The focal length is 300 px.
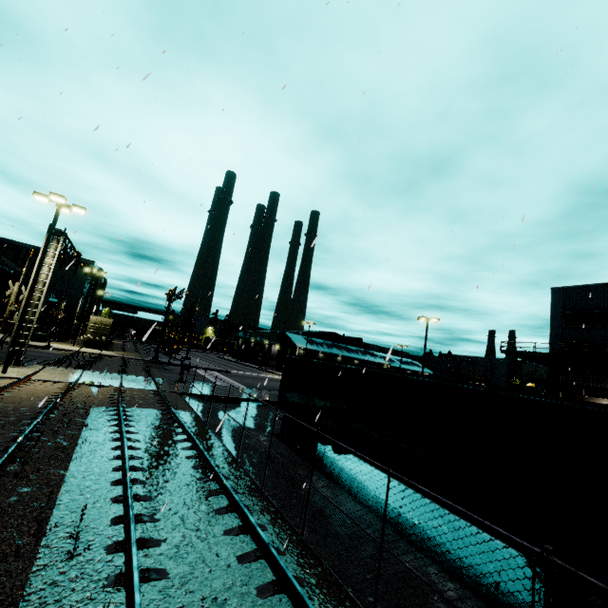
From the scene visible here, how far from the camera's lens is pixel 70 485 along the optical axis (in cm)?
661

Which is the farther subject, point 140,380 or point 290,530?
point 140,380

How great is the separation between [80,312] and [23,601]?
80735 millimetres

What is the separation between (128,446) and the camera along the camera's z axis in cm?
892

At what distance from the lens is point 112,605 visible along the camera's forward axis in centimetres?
383

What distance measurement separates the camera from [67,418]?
10727mm

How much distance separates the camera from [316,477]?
1055cm

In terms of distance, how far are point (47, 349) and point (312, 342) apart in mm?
41633

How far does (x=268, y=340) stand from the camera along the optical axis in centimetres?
6862

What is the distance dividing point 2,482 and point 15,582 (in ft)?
9.85

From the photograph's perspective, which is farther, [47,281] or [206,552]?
[47,281]

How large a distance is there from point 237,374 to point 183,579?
1500 inches

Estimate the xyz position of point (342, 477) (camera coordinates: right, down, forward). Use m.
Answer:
(1.39, 6.26, 10.97)

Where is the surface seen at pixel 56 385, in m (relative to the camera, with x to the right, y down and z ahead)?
(-12.82, 4.21, 15.74)

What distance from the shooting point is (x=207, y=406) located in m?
17.6

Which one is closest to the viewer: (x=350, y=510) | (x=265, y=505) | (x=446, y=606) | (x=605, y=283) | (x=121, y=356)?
(x=446, y=606)

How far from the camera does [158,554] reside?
4.88 meters

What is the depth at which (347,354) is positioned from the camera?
62.7 metres

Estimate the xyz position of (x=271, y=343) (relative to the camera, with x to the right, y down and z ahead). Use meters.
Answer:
(-7.18, 8.64, 66.62)

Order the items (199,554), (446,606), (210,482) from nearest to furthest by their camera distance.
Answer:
(199,554) < (446,606) < (210,482)

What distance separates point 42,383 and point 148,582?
16.1 meters

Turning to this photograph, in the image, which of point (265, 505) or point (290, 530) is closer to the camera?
point (290, 530)

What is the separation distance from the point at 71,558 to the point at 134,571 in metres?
1.18
